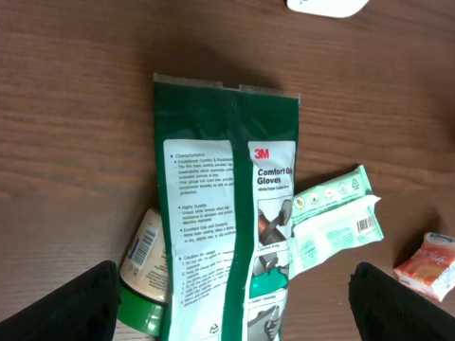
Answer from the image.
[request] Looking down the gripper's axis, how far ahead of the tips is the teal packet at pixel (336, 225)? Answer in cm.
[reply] 18.8 cm
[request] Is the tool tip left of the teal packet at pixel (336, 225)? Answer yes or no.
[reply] Yes
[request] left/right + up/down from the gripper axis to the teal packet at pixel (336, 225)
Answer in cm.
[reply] Right: 10.7 cm; down: 11.7 cm
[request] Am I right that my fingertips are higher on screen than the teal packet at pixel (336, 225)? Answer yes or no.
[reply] No
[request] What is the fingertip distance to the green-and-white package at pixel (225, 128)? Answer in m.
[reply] 0.155 m
